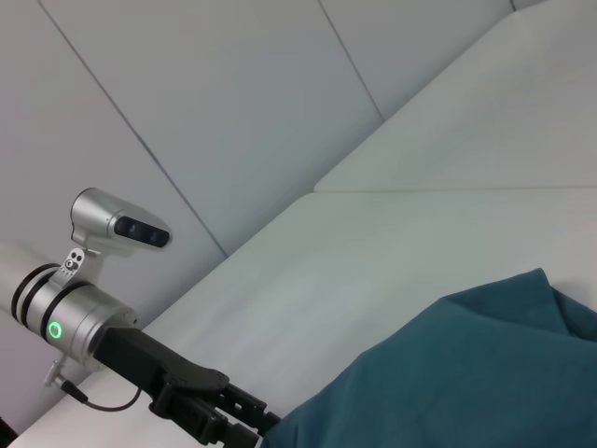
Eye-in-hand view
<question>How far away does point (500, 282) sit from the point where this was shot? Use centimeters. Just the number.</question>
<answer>44.5</answer>
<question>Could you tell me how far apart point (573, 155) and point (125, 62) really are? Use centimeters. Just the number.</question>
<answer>62.9</answer>
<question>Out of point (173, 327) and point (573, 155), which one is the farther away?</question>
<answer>point (173, 327)</answer>
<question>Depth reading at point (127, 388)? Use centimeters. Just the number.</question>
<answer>72.7</answer>
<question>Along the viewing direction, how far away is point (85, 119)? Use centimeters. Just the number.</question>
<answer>83.7</answer>
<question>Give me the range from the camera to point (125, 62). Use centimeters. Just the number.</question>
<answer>85.1</answer>
